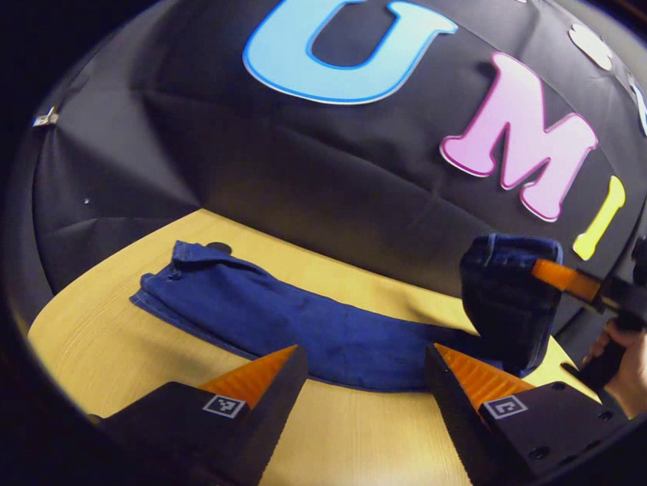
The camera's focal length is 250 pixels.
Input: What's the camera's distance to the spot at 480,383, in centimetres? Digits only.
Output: 8.0
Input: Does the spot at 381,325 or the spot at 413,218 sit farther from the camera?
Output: spot at 413,218
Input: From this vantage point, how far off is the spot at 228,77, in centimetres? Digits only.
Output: 31.4
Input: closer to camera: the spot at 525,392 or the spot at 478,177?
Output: spot at 525,392
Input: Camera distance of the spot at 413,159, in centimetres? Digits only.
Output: 37.8
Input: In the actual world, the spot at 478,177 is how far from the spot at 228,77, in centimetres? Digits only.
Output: 50.5
